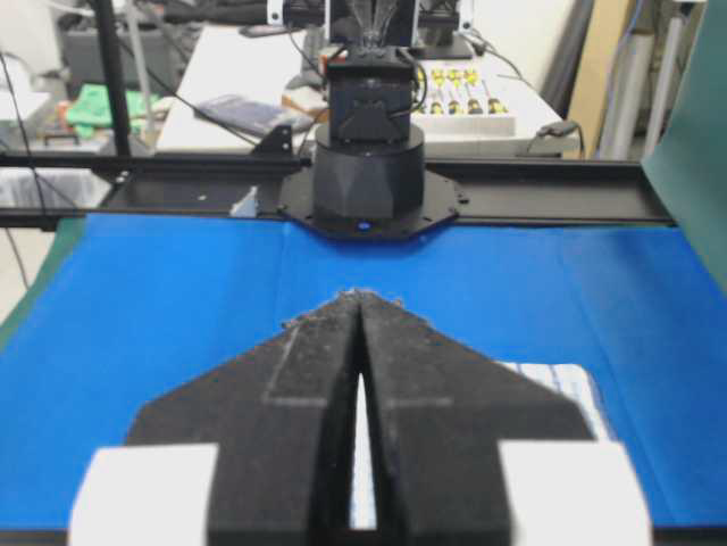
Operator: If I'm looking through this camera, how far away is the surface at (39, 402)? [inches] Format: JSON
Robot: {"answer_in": 22.1}
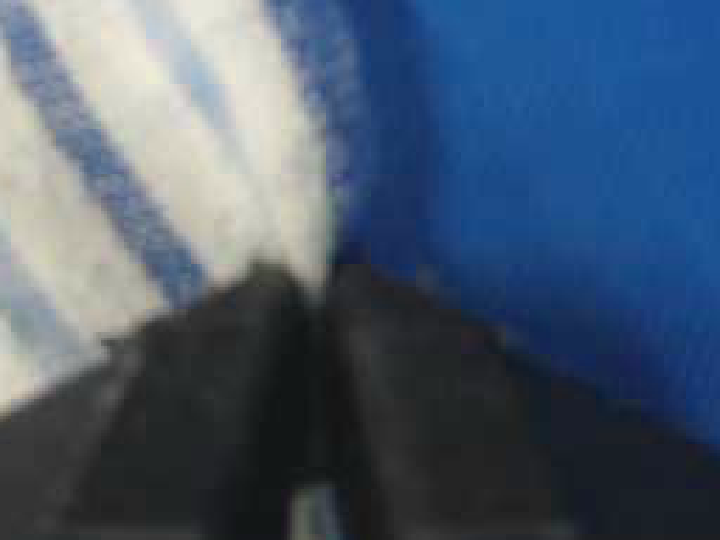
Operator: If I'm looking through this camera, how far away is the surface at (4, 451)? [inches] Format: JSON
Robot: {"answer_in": 3.9}
